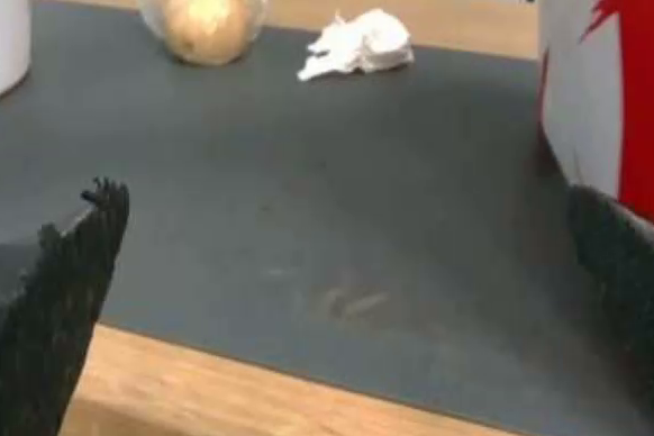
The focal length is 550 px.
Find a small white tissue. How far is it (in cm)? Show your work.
Position in the image: (369, 43)
Endpoints: (309, 51), (408, 34)
Size in the image = √((408 - 309)² + (51 - 34)²) = 100 px
Actual size ≈ 9.0 cm
Depth = focal length × actual size / size in the image = 550 × 9.0 / 100 = 49.5 cm
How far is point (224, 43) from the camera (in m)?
0.484
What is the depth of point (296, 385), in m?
0.229
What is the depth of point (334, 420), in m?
0.218
